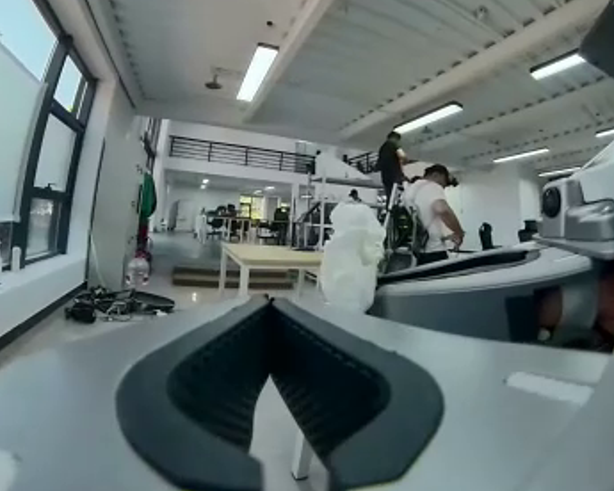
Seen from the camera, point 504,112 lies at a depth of 3655 mm.
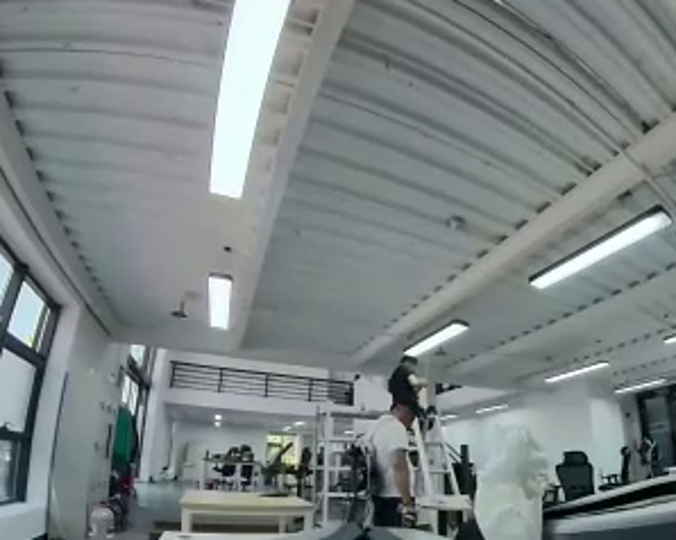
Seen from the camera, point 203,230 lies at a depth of 2935 mm.
